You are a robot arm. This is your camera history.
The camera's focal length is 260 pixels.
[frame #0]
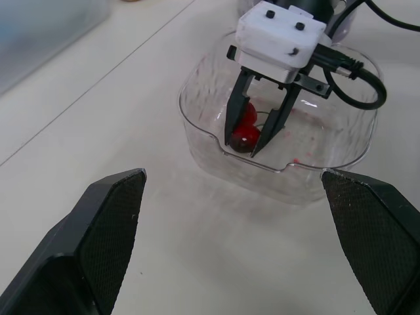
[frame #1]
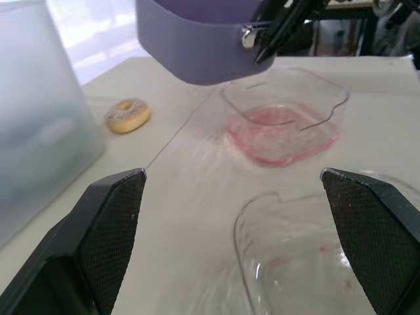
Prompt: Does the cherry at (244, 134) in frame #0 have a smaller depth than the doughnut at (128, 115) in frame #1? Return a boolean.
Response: true

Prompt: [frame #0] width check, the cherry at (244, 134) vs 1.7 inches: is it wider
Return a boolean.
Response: false

